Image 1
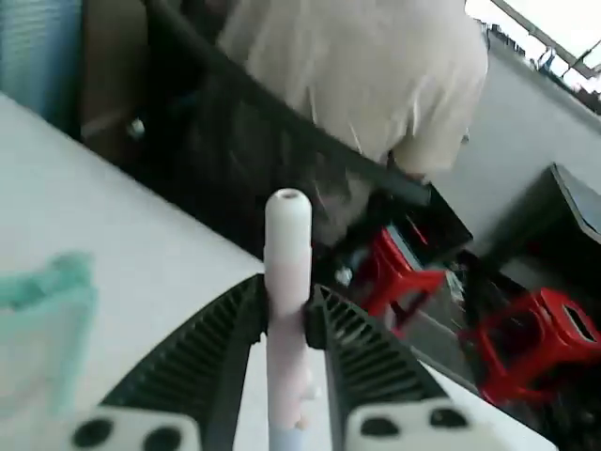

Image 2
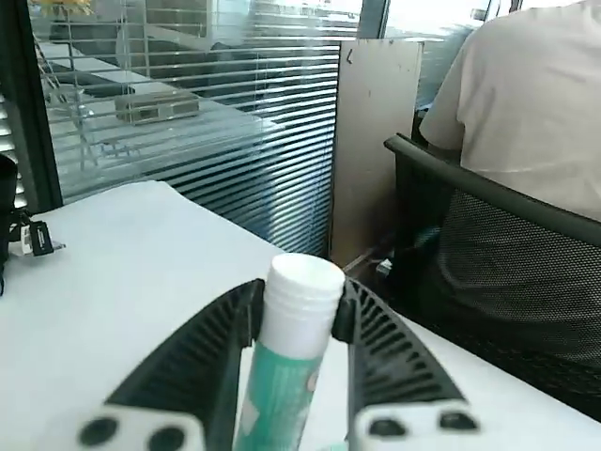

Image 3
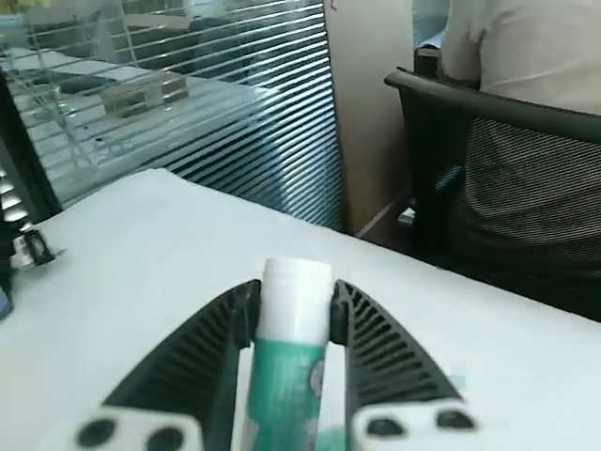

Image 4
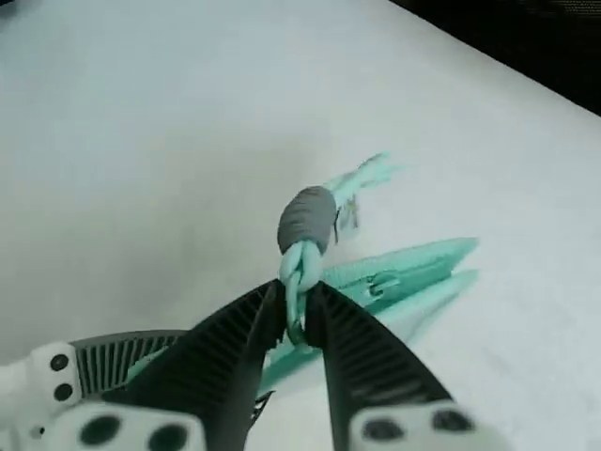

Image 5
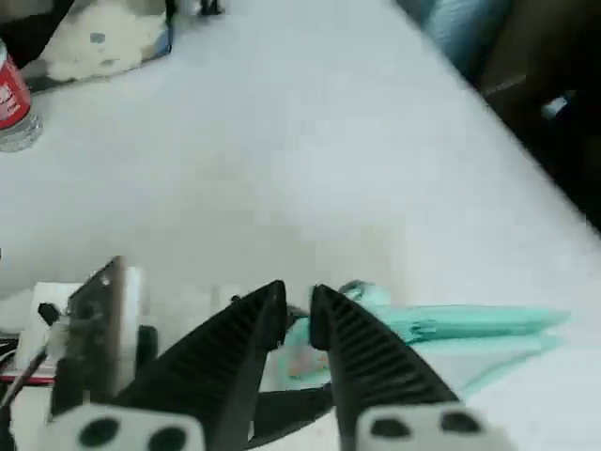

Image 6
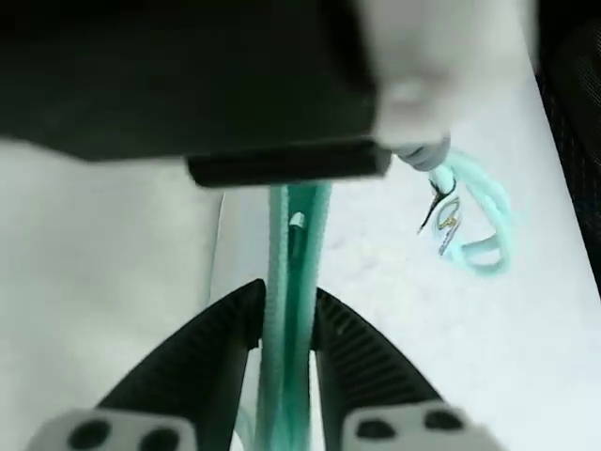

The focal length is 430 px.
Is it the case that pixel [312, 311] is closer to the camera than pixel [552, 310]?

Yes

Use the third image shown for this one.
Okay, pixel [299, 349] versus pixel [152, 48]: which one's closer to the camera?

It's pixel [299, 349].

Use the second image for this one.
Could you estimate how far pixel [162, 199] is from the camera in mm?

I'd say 618 mm.

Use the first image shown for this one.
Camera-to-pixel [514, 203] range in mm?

Close to 2100 mm.

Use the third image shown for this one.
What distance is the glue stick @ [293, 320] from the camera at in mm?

128 mm from the camera.

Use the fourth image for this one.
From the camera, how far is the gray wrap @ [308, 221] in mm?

The gray wrap @ [308, 221] sits about 145 mm away.

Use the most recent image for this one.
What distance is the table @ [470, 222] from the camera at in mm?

About 389 mm.

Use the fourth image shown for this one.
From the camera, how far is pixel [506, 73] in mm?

Its depth is about 403 mm.

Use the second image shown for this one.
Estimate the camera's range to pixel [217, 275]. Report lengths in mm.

It's roughly 500 mm from the lens.

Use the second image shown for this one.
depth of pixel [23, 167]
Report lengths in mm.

I'd estimate 553 mm.

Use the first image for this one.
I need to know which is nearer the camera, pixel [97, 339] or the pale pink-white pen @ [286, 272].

Closer: the pale pink-white pen @ [286, 272]

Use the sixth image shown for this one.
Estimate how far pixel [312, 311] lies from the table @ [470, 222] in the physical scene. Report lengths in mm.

306 mm

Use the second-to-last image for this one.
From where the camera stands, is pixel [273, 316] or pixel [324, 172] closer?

Pixel [273, 316] is in front.

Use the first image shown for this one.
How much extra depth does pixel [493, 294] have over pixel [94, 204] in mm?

My estimate is 1527 mm.

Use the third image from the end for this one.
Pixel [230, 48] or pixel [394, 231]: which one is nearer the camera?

pixel [394, 231]

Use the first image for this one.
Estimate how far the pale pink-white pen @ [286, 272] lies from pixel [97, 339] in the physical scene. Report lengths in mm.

My estimate is 325 mm.

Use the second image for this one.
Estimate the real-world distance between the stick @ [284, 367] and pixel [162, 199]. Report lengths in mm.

That's roughly 529 mm.

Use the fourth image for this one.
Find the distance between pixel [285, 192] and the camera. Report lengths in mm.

Roughly 368 mm.

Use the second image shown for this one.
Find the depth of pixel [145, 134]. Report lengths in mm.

Maybe 716 mm.

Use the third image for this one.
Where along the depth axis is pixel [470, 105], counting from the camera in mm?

501 mm or so.

